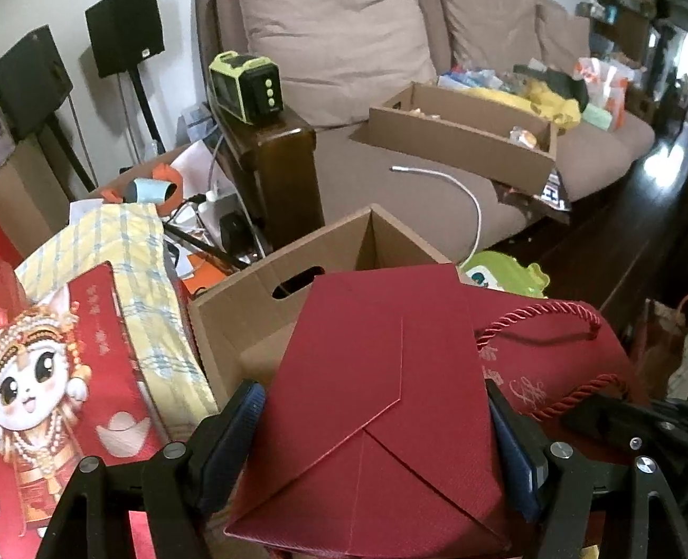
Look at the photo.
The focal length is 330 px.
(1) From where this photo was taken, how far away is the open cardboard box near x=274, y=295 in centimetres? Round it.
Solution: 38 centimeters
(2) From where this photo was taken, how far away is point x=219, y=36 in centimetres? Round it.
Solution: 68 centimeters
(3) From where this photo was taken, how far away is point x=364, y=479 in centimetres? Round it.
Solution: 8 centimeters
(4) From where this photo was taken, how far away is point x=483, y=348 in centimetres? Round it.
Solution: 14 centimeters
(5) From where this photo was taken, how far away is point x=154, y=131 in centimetres? Round it.
Solution: 75 centimeters
(6) From where this photo was taken, how far away is point x=594, y=131 in centimetres? Round it.
Solution: 76 centimeters
(7) What distance is point x=160, y=111 from the camera at in centimetres? Round it.
Solution: 81 centimeters
